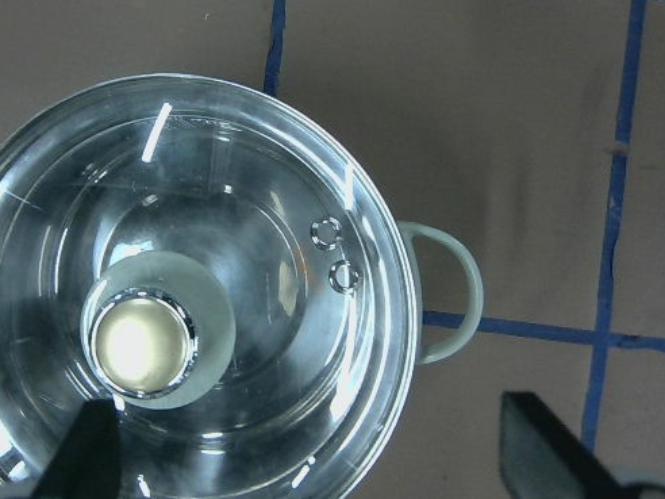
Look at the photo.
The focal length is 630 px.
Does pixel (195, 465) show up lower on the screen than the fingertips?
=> yes
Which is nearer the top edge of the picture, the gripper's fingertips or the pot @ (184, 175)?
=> the pot @ (184, 175)
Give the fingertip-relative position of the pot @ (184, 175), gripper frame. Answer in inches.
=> 2.4 in left, 1.4 in up, 9.8 in forward
